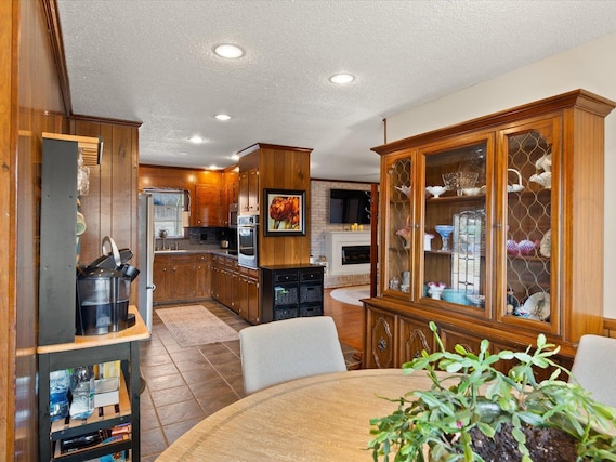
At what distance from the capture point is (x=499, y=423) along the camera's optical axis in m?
0.77

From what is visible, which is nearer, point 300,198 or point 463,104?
point 463,104

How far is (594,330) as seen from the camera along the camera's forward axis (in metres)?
2.10

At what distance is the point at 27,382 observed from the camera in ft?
4.67

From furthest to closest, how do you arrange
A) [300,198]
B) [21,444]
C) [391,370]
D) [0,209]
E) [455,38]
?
1. [300,198]
2. [455,38]
3. [391,370]
4. [21,444]
5. [0,209]

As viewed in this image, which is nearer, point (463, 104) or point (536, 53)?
point (536, 53)

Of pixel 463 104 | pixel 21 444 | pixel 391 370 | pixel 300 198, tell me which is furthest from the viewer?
pixel 300 198

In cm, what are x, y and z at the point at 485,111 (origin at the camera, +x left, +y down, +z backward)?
(-126, -85, -274)

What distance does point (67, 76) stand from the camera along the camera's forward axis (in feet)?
8.70

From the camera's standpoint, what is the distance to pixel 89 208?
374 cm

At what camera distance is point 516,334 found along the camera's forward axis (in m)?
2.21

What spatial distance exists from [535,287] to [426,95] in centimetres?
165

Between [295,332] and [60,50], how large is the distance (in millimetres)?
2053

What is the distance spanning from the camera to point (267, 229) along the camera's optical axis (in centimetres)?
507

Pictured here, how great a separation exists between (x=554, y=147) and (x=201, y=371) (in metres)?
3.32

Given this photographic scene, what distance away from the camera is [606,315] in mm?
2116

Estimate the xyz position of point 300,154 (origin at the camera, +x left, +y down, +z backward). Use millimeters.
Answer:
(104, -1054, -5273)

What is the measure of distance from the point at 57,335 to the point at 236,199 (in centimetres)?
508

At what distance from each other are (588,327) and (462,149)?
1.31m

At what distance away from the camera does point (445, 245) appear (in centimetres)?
287

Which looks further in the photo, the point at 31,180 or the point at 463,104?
the point at 463,104

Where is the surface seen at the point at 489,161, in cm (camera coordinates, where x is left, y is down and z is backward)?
(-115, -44, -243)

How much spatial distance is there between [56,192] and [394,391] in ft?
5.45
